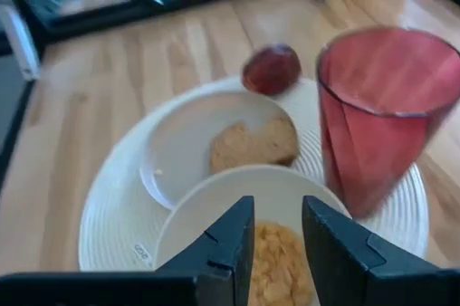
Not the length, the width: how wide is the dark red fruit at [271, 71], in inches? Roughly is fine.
3
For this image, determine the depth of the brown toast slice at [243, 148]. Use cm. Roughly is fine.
34
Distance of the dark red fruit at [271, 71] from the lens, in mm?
370
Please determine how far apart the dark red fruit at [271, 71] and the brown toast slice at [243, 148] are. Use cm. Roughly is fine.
11
